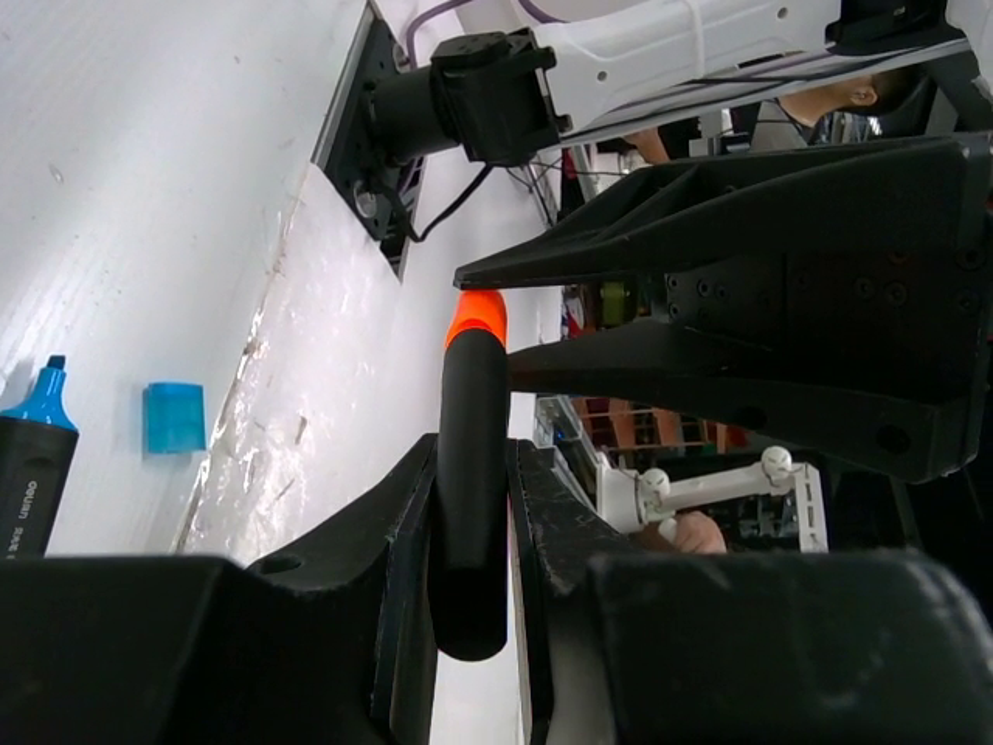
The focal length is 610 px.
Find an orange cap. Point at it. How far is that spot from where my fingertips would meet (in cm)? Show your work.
Where the fingertips would meet: pixel (477, 447), depth ≈ 14.9 cm
Orange cap: pixel (481, 309), depth ≈ 16.0 cm
Ahead = object depth - fingertip depth = 16.0 - 14.9 = 1.1 cm
Right of the fingertips ≈ 0.1 cm
Down from the fingertips ≈ -3.5 cm
Distance = √(ahead² + right² + down²) = √(1.1² + 0.1² + (-3.5)²) = 3.7 cm
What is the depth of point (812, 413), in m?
0.15
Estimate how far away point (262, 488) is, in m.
0.32
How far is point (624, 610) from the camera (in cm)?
3.3
